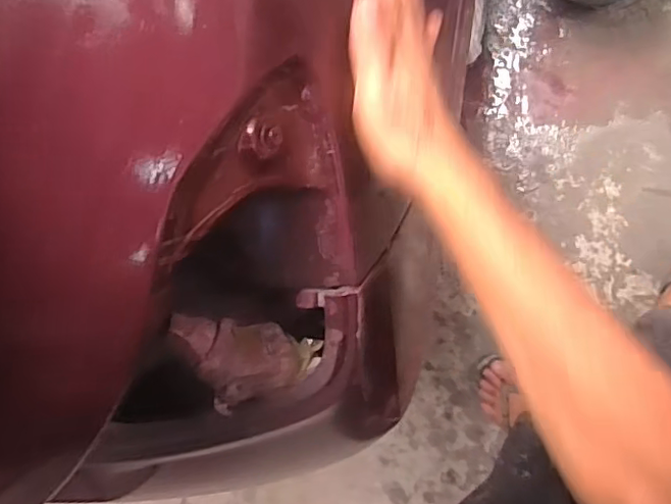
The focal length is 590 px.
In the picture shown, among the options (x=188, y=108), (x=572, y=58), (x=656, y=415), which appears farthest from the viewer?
(x=572, y=58)

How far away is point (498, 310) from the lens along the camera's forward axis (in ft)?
1.221

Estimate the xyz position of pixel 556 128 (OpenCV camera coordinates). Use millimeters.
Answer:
(456, -256, 1145)

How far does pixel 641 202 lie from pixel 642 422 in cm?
95.0

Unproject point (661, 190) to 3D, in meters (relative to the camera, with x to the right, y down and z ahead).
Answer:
(0.653, -0.125, 1.113)

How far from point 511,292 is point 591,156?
915 mm

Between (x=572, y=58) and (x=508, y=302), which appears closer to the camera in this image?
(x=508, y=302)

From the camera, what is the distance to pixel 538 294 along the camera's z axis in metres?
0.355

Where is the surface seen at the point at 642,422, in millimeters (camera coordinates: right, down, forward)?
(166, 89, 321)

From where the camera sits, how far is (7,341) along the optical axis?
0.937 ft

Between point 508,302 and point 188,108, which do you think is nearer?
point 188,108

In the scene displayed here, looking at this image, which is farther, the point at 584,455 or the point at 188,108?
the point at 584,455

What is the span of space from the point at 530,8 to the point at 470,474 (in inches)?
37.52

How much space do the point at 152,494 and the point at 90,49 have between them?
588mm

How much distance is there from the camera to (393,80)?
359 mm

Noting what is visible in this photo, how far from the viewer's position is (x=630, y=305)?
1169 millimetres

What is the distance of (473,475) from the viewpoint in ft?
4.165

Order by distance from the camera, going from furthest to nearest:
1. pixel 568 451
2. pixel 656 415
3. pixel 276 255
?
pixel 276 255
pixel 568 451
pixel 656 415

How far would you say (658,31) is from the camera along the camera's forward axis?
3.411 ft

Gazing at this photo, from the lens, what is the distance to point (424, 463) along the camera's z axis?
1324 mm

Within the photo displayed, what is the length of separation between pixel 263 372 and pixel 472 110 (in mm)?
866

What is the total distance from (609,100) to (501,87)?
0.217m

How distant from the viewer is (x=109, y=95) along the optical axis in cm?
27.0
